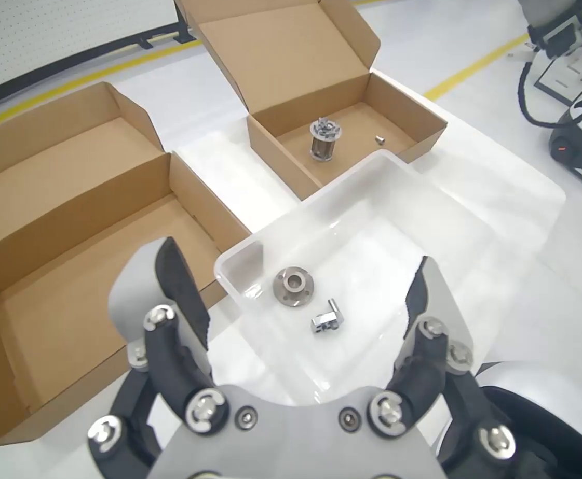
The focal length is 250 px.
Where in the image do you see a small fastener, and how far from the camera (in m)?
[380,139], 0.512 m

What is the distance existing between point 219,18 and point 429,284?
579mm

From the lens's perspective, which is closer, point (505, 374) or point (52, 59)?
point (505, 374)

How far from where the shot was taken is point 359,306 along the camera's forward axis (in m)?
0.34

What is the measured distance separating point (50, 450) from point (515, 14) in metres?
5.09

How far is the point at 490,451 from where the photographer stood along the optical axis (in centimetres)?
5.9

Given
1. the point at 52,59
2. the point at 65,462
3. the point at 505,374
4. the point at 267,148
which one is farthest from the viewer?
the point at 52,59

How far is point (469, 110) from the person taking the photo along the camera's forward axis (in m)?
1.57

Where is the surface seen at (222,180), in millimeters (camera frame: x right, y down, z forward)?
(-118, -103, 433)

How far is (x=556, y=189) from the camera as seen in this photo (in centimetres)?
48.7

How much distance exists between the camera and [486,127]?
1493 millimetres

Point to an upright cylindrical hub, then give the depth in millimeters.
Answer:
(324, 140), 426 millimeters

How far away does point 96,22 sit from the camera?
134.0cm

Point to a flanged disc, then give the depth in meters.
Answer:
(295, 286), 0.337 meters

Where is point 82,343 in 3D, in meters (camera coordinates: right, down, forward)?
(-0.259, 0.129, 0.286)

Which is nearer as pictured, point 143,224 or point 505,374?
point 143,224

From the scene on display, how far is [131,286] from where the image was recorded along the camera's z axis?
8.3cm

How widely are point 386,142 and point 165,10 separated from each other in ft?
6.42

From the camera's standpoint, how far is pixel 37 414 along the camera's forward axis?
210 mm

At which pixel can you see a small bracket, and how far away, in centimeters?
(328, 320), 31.1 centimeters

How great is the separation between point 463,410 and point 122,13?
222.9 cm
